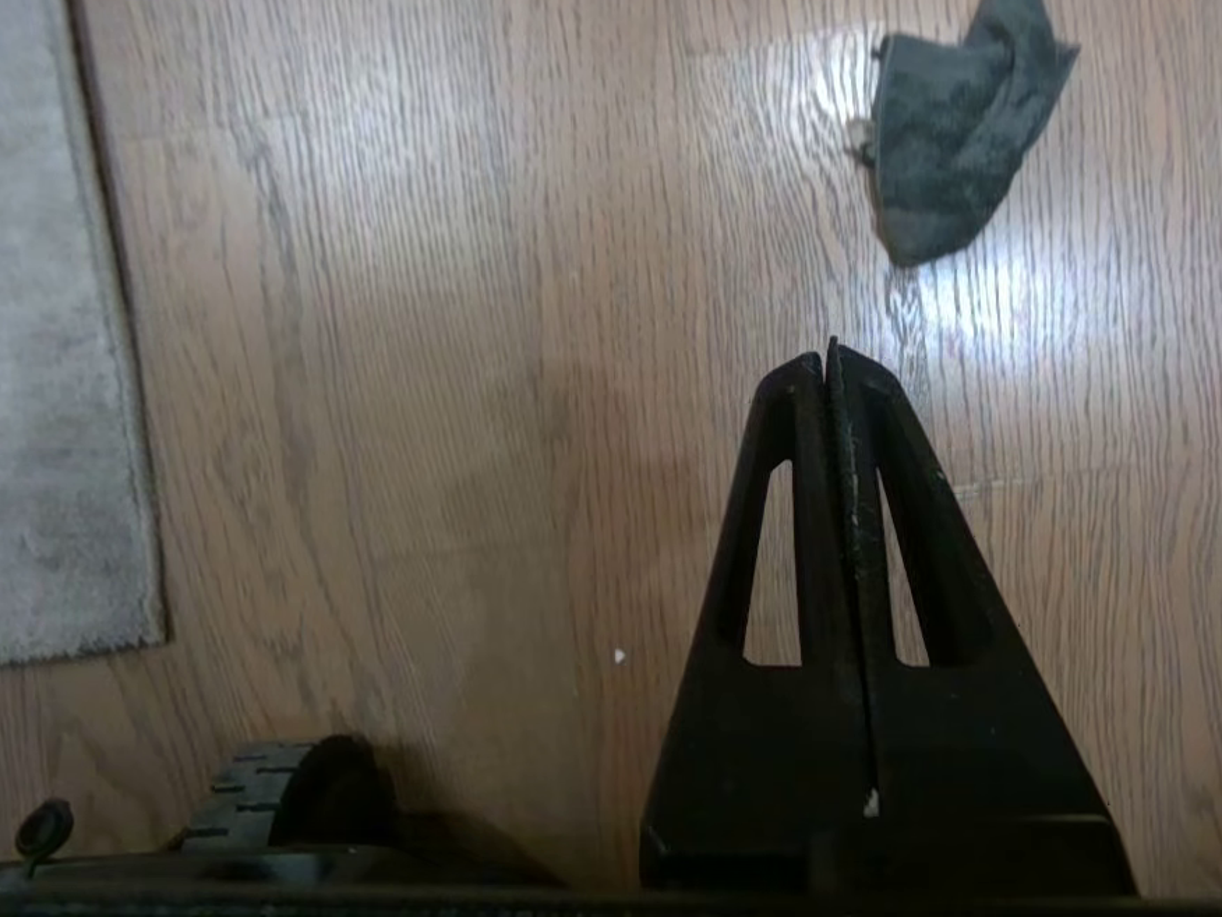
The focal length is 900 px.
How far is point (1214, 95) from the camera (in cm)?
56.0
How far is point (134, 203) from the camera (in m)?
0.596
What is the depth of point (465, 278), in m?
0.587
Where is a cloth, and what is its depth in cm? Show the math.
Position in the image: (960, 122)
Opposite edges: (922, 38), (1006, 196)
Size in pixels = √((1006 - 922)² + (196 - 38)²) = 179 px
Real size ≈ 10.4 cm
Distance from the camera = focal length × real size / size in pixels = 900 × 10.4 / 179 = 52.3 cm
